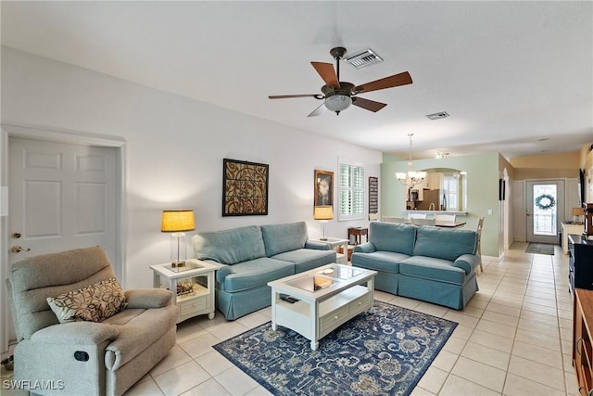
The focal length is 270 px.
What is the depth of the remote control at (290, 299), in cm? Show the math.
Edge pixels: (279, 294), (298, 301)
True size across the view ≈ 22.2 cm
Apparent size = √((298 - 279)² + (301 - 294)²) = 20 px
Distance = focal length × true size / apparent size = 270 × 22.2 / 20 = 299.7 cm
